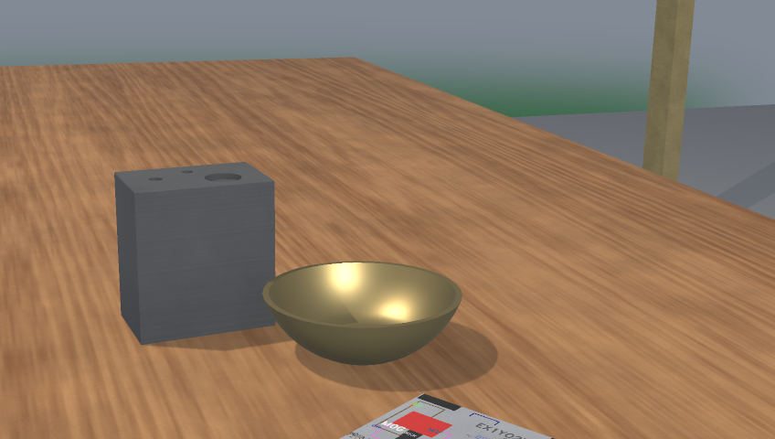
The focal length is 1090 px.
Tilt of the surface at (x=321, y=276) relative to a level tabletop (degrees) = 65 degrees
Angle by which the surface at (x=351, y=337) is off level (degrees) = 64 degrees
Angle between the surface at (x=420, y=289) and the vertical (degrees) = 30 degrees
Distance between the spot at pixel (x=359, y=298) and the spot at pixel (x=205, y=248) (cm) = 8.9 centimetres
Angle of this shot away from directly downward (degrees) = 74 degrees
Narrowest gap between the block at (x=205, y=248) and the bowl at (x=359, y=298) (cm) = 0.5 centimetres
